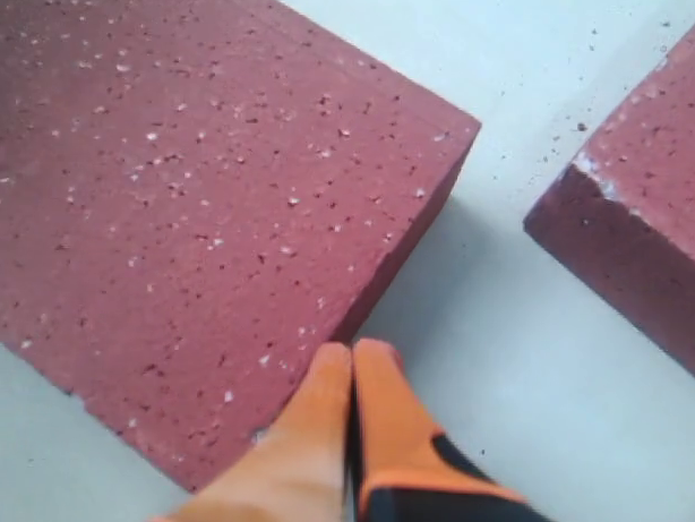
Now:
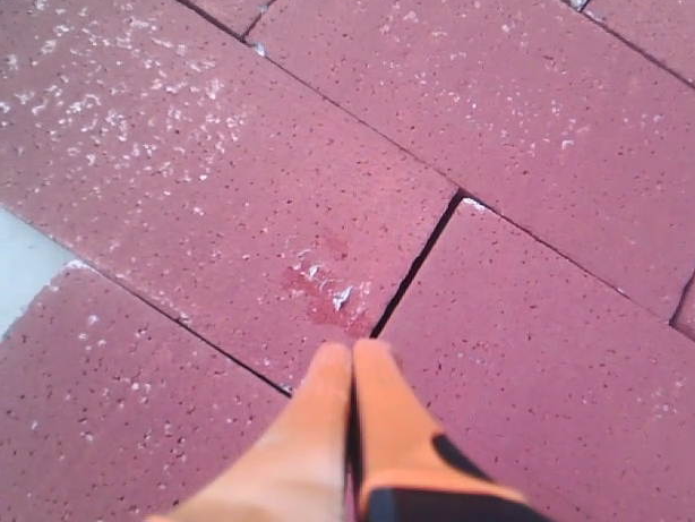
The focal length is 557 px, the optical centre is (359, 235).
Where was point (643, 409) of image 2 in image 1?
out of view
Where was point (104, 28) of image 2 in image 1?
out of view
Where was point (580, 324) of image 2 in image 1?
out of view
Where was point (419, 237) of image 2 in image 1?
out of view
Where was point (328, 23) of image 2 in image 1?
out of view
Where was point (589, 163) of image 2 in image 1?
out of view
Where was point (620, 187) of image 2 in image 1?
out of view
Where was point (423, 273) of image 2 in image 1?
out of view
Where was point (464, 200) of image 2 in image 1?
out of view
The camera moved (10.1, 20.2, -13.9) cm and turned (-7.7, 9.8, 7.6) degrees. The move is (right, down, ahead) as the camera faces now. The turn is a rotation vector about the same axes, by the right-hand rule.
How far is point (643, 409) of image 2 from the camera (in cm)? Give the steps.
Same point in image 1: out of view, so can't triangulate
Estimated depth ≈ 24.9 cm
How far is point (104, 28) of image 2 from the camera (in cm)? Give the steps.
Same point in image 1: out of view, so can't triangulate
Estimated depth ≈ 25.6 cm
